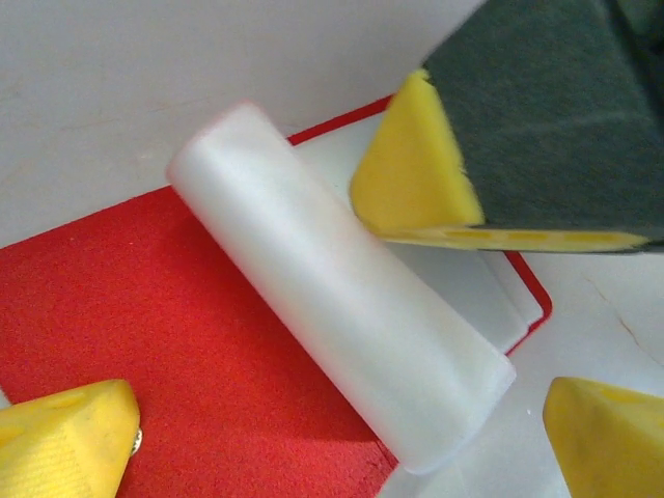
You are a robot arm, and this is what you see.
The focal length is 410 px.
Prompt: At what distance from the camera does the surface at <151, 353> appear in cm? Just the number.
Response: 11.0

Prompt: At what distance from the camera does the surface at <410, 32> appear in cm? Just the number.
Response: 18.0

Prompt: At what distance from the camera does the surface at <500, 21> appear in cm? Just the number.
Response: 7.4

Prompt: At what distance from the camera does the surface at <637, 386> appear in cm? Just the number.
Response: 17.3

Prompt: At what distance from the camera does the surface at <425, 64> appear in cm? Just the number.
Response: 8.1

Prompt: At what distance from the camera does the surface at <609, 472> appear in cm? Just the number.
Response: 7.2

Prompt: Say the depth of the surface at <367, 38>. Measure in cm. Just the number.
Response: 17.0

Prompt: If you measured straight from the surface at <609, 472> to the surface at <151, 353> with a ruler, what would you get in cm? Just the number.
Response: 10.6

